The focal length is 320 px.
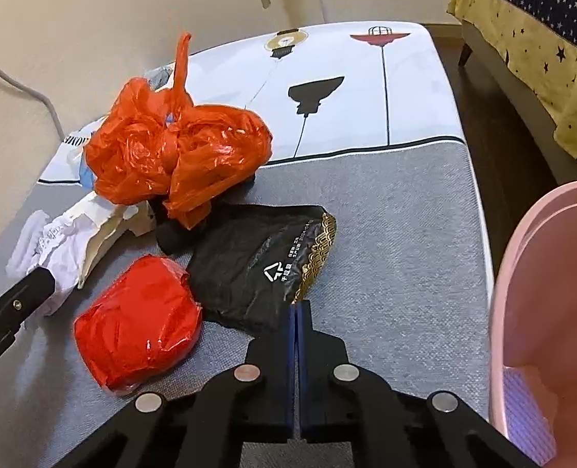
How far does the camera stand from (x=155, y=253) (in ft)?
0.64

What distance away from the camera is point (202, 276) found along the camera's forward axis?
0.502ft

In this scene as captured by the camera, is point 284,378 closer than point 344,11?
Yes

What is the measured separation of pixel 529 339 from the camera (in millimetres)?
220

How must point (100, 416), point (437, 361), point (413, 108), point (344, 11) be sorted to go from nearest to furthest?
point (437, 361) < point (100, 416) < point (413, 108) < point (344, 11)

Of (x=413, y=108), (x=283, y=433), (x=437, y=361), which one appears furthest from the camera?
(x=413, y=108)

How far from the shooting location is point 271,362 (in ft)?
0.28

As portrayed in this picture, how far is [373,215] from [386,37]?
0.30 metres

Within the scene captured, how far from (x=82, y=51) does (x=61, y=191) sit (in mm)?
246

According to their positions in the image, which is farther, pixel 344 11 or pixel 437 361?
pixel 344 11

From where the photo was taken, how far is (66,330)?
0.17 meters

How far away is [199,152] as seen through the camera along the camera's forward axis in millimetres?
151

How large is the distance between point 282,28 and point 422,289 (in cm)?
137.9

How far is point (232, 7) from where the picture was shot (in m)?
0.77

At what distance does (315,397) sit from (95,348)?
11.6 centimetres

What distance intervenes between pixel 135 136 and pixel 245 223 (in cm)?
8.1

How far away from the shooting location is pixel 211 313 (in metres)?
0.14

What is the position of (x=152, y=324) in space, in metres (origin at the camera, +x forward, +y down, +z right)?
(0.127, 0.040, -0.061)

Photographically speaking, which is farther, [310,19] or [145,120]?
[310,19]

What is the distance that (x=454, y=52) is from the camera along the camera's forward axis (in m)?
1.03

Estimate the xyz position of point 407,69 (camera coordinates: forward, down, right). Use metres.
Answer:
(0.258, -0.158, 0.113)

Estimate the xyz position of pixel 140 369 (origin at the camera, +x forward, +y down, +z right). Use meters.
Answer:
(0.120, 0.060, -0.066)

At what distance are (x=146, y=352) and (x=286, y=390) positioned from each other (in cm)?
7.7
